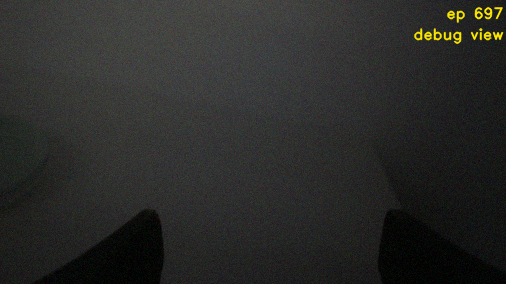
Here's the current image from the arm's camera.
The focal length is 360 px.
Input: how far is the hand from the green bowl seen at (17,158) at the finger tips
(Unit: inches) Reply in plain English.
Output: The distance separating the green bowl seen at (17,158) from the fingertips is 15.3 inches.
